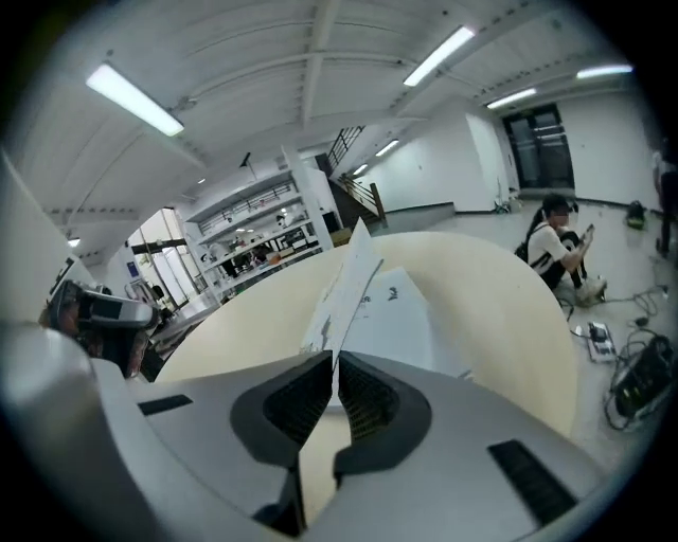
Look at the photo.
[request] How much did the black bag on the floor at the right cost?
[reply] The photo can't show what it cost, so I can't tell.
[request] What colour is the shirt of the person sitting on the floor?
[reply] The seated person's shirt is white.
[request] depth check: the spot at x=403, y=312 vs pixel x=414, y=256, which is farther
[reply] Pixel x=414, y=256.
[request] Is distance camera to pixel x=412, y=155 smaller than 1.9 meters?
[reply] No.
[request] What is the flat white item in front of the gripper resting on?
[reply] A round, light-coloured tabletop.
[request] Using depth, how far is the spot at x=403, y=312 from pixel x=453, y=159, in meters?
[reply] 4.76 meters.
